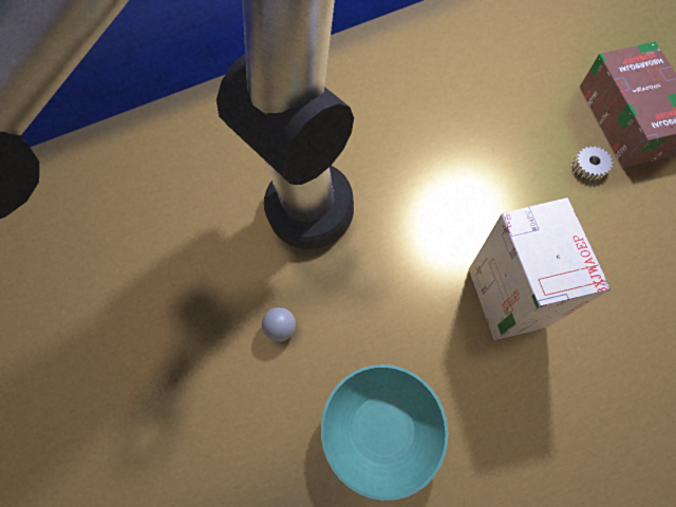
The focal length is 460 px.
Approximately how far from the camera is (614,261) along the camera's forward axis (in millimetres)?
557

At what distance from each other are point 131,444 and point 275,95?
0.417 meters

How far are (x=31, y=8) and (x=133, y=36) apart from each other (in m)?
0.480

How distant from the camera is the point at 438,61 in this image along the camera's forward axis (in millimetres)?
687

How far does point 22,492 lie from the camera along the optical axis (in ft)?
1.666

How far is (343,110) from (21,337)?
495mm

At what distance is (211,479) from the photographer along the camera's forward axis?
1.639ft

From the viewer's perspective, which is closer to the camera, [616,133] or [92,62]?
[616,133]

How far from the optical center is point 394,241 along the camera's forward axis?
58.6 cm

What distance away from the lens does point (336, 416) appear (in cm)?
49.4

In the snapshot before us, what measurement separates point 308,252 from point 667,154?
481mm

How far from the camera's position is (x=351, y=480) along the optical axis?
45.9 cm

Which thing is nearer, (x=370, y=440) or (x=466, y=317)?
(x=370, y=440)

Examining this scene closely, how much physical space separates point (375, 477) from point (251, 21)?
436 mm

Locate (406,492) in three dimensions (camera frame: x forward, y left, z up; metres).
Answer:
(0.445, -0.066, -0.233)

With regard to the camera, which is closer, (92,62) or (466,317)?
(466,317)

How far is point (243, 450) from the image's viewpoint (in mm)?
508

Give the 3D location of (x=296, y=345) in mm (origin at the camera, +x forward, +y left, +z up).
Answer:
(546, 50, -110)

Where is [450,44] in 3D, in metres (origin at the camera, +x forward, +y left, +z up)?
(0.697, -0.171, 0.318)

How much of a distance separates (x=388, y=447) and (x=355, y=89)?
49.0 centimetres

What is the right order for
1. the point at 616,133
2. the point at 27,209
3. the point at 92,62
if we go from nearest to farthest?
the point at 616,133, the point at 27,209, the point at 92,62

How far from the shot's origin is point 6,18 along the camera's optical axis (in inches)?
10.11

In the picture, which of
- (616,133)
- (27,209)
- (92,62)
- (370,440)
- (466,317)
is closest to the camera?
(370,440)
